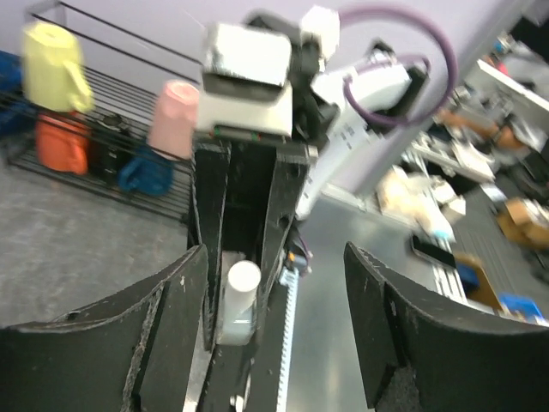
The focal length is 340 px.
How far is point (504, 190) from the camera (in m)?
3.500
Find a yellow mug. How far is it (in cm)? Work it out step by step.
Pixel: (56, 85)
Edges: (54, 25), (59, 111)
Apparent size = sqrt((59 - 54)**2 + (111 - 25)**2) = 86 px
Physical size ~ 12.6 cm
Distance = focal length * physical size / apparent size = 340 * 12.6 / 86 = 49.8 cm
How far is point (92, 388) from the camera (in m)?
0.061
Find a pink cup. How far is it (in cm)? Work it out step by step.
Pixel: (170, 135)
Edges: (168, 158), (178, 81)
Apparent size = sqrt((178 - 168)**2 + (158 - 81)**2) = 78 px
Physical size ~ 12.4 cm
Distance = focal length * physical size / apparent size = 340 * 12.4 / 78 = 54.1 cm
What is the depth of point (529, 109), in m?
0.854
